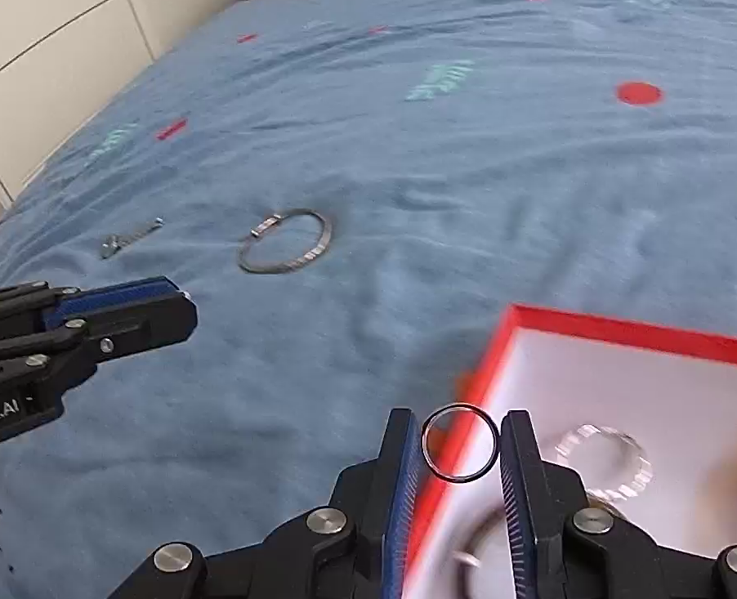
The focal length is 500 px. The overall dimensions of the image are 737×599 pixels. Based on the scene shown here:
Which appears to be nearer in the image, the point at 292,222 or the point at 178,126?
the point at 292,222

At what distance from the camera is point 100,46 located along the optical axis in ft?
4.148

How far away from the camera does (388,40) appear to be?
2.000 feet

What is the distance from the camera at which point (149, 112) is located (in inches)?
28.26

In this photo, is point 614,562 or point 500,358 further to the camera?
point 500,358

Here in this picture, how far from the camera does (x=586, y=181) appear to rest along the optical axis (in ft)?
1.025

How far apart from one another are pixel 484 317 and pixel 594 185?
132 millimetres

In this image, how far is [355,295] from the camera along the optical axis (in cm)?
29.7

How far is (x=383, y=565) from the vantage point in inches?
2.83

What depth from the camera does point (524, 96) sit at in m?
0.418

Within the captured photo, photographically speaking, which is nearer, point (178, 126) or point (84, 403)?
point (84, 403)

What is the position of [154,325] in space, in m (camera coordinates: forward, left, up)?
(0.173, 0.079, -0.009)

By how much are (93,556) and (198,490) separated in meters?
0.091

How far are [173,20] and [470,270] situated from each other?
1747 mm

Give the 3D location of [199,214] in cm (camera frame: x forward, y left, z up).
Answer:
(42.5, 15.1, 7.3)

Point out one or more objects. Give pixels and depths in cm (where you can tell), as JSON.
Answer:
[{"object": "dark ring", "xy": [460, 443]}, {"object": "red box", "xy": [717, 347], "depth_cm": 17.1}]

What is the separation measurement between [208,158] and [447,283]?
32.9cm

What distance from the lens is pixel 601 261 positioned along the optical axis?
0.859 feet
